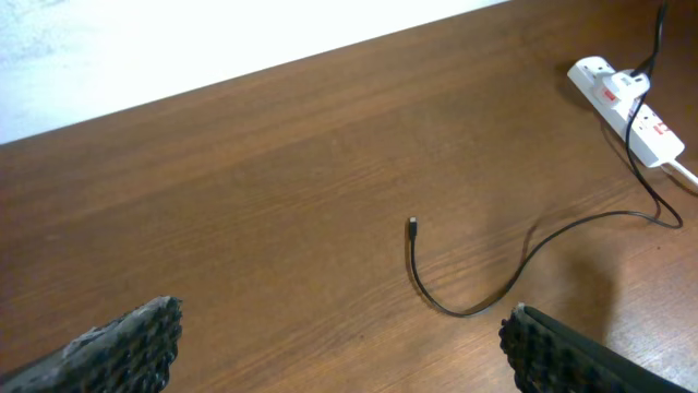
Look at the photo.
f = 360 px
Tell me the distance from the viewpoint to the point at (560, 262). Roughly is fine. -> 47 centimetres
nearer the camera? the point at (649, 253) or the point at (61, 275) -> the point at (61, 275)
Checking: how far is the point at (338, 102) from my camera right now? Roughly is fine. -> 55 centimetres
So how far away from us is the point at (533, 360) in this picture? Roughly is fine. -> 9 centimetres
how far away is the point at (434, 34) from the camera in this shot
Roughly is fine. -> 63 centimetres
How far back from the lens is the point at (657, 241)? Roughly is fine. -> 49 centimetres
